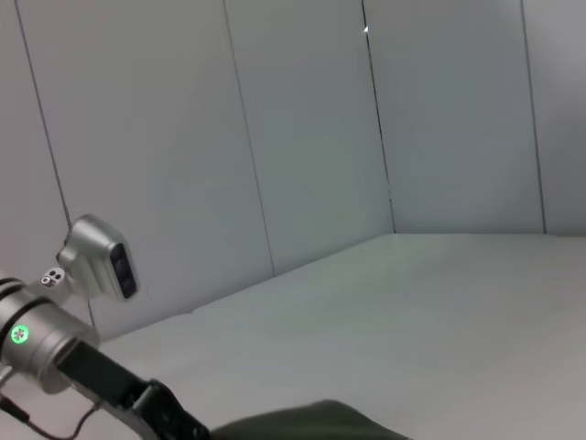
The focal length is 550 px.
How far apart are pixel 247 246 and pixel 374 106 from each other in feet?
1.590

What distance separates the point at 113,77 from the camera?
89.8 cm

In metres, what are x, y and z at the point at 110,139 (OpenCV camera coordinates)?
(-0.302, -0.132, 0.895)

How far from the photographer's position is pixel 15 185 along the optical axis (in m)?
0.805

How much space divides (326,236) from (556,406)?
77.3 cm

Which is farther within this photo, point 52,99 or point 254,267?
point 254,267

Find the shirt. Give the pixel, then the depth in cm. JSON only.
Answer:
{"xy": [320, 420], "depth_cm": 52.4}

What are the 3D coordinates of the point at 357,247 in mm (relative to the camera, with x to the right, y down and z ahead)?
(135, 60, 1269)

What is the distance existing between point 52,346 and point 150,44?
0.653m

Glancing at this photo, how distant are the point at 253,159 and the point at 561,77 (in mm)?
584

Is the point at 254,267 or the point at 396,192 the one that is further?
the point at 396,192

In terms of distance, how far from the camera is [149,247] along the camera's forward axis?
0.949 metres

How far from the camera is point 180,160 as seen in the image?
980 millimetres

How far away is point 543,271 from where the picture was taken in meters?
0.875

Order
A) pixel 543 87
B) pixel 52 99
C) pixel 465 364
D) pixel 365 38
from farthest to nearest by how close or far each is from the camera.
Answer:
pixel 365 38 > pixel 543 87 > pixel 52 99 > pixel 465 364

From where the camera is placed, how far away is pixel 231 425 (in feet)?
1.788

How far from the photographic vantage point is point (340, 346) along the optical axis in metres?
0.711

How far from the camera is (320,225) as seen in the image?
1217 millimetres
